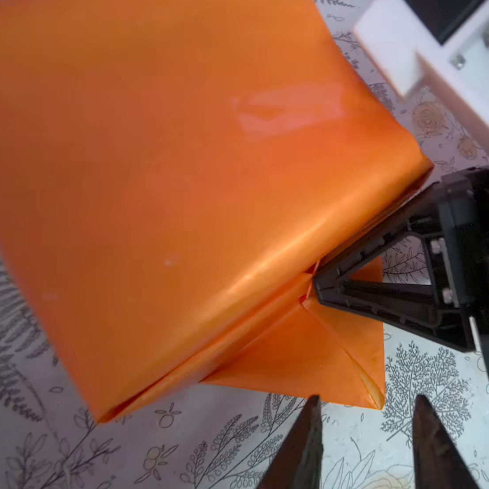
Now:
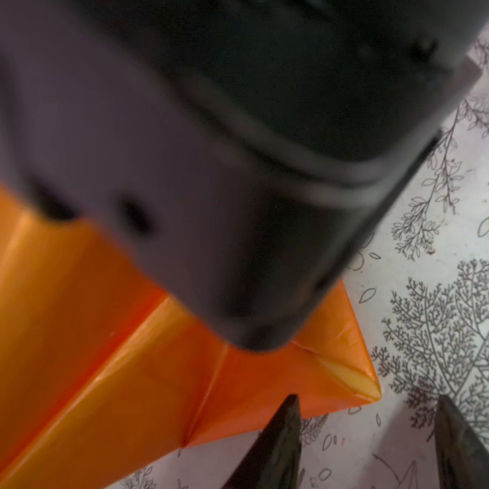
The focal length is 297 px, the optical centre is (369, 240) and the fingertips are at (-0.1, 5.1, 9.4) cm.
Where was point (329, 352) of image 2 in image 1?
[361, 363]
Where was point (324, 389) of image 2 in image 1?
[341, 385]
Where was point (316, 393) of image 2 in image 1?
[335, 386]
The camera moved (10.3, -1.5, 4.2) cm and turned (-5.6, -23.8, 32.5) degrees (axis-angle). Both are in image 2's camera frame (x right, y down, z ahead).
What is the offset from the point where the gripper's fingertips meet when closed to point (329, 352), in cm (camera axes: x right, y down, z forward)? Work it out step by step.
Same point in image 1: (361, 363)
Lens distortion: small
Corrected for the turn = (361, 363) rotated by (5.6, 23.8, -32.5) degrees = (550, 292)
Disparity in x = 550 - 329 = 221 px
Pixels from centre = 550 - 369 = 181 px
Depth = (focal length * move right - pixels from centre * move ahead) / disparity = (297 * 10.3 - 181 * 4.2) / 221 = (3059.1 - 760.2) / 221 = 2298.9 / 221 = 10.4 cm
Right of the camera: about -1.4 cm
Down from the camera: about 3.7 cm
From the fingertips = (right, down, depth) - fingertips = (-1.4, 3.7, 10.4) - (-0.1, 5.1, 9.4) = (-1.3, -1.4, 1.0) cm
Between the fingers? no
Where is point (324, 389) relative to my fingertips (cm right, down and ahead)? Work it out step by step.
Same point in image 1: (341, 385)
Lens distortion: small
Corrected for the turn = (341, 385) rotated by (5.6, 23.8, -32.5) degrees = (542, 321)
Disparity in x = 542 - 324 = 218 px
Pixels from centre = 542 - 369 = 173 px
Depth = (focal length * move right - pixels from centre * move ahead) / disparity = (297 * 10.3 - 173 * 4.2) / 218 = (3059.1 - 726.6) / 218 = 2332.5 / 218 = 10.7 cm
Right of the camera: about -1.6 cm
Down from the camera: about 5.0 cm
From the fingertips = (right, down, depth) - fingertips = (-1.6, 5.0, 10.7) - (-0.1, 5.1, 9.4) = (-1.5, -0.1, 1.3) cm
Between the fingers? maybe
